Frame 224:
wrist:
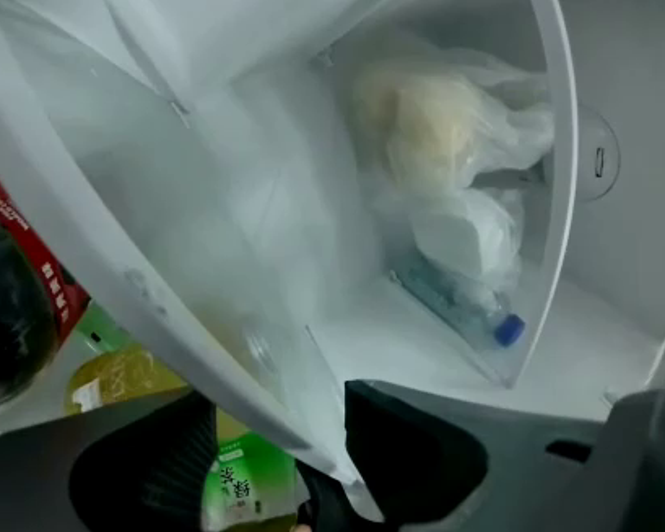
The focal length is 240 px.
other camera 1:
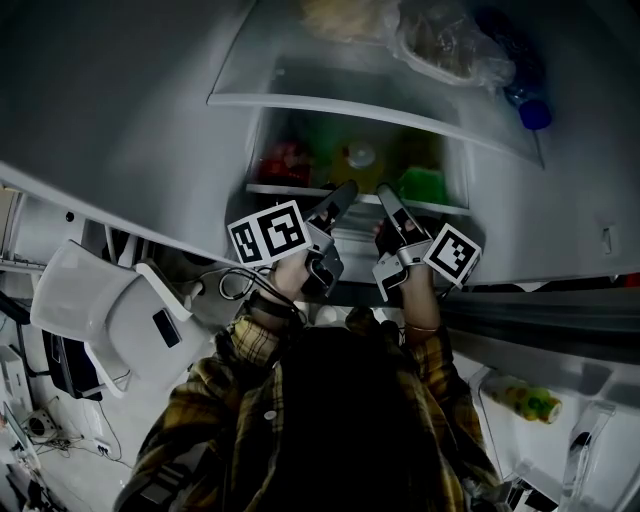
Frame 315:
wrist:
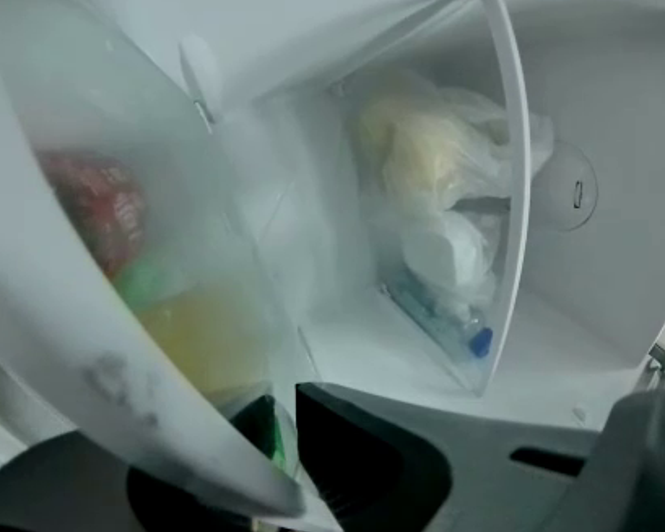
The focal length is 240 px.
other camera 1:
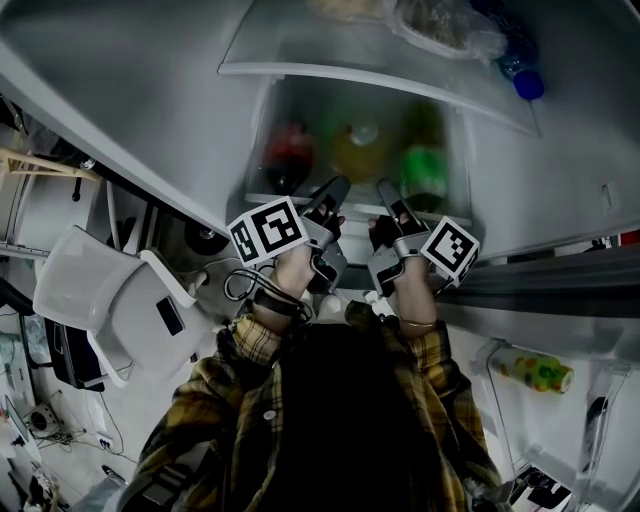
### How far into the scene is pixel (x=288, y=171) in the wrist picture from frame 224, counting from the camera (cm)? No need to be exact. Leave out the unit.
32

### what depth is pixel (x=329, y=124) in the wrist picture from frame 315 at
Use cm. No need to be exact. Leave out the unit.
36

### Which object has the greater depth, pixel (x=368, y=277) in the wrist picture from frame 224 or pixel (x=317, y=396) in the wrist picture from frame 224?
pixel (x=368, y=277) in the wrist picture from frame 224

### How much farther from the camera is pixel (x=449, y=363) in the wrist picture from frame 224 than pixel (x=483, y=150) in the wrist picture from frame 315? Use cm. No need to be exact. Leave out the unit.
6

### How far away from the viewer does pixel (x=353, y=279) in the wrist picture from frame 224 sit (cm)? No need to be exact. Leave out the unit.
46

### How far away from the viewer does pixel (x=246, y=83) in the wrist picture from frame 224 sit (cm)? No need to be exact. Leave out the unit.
25

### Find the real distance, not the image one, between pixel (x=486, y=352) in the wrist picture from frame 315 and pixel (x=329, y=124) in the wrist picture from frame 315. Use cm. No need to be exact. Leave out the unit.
40

